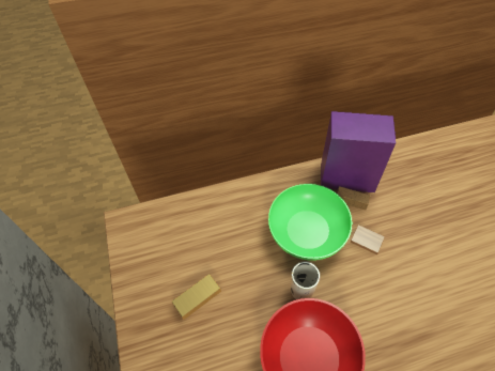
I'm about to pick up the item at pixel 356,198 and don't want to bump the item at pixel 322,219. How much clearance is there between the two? 0.6 inches
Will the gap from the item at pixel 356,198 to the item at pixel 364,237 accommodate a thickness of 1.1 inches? Yep
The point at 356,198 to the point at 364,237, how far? 3.0 inches
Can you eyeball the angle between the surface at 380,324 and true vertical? 90°
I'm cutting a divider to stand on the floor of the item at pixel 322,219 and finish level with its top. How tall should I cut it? 1.6 inches
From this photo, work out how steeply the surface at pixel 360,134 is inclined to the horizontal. 1°
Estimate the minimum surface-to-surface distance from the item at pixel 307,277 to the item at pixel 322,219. 0.7 inches
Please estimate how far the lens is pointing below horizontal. 58°
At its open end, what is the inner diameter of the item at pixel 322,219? 5.7 inches
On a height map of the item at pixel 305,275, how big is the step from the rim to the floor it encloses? 2.6 inches
